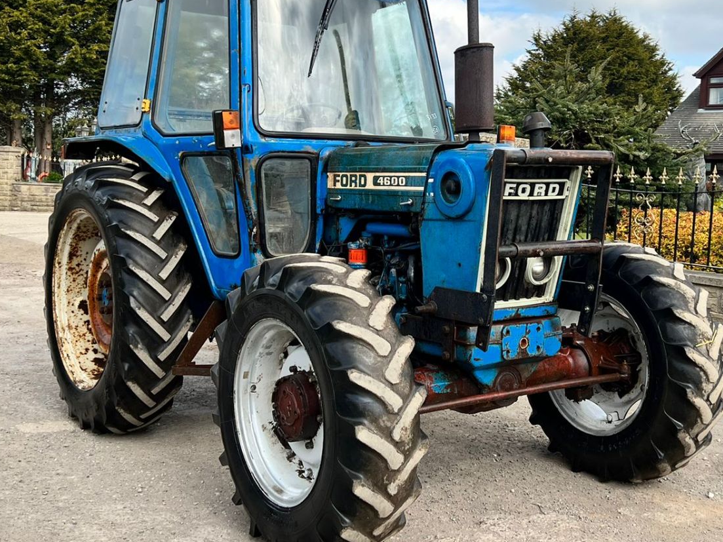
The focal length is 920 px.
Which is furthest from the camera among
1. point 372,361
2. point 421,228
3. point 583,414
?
point 583,414

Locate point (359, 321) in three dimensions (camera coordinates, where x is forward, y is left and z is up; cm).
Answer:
(323, 1, -17)

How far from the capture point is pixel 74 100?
2663 cm

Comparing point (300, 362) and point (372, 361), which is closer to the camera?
point (372, 361)

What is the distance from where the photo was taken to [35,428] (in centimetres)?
511

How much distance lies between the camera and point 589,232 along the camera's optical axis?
4.18 meters

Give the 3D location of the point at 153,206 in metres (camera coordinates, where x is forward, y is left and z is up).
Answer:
(4.74, 1.06, 0.33)

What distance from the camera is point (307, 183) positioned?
4.37 metres

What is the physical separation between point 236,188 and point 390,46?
113 cm

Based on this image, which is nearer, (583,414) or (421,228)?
(421,228)

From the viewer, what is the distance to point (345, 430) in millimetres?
3159

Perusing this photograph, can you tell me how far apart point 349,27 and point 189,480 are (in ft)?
7.56

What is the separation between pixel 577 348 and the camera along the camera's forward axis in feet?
13.4

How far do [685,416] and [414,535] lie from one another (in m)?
1.29

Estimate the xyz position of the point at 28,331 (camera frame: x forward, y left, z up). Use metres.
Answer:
(7.80, 2.75, -0.49)

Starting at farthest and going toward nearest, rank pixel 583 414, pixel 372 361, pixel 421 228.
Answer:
pixel 583 414 > pixel 421 228 > pixel 372 361

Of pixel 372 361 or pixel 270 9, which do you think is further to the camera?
pixel 270 9

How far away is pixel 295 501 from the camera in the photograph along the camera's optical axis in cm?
358

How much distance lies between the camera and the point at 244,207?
4.32 m

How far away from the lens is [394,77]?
4.69 m

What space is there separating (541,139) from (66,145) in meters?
3.28

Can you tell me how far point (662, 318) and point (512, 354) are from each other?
29.4 inches

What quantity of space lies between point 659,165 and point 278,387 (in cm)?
877
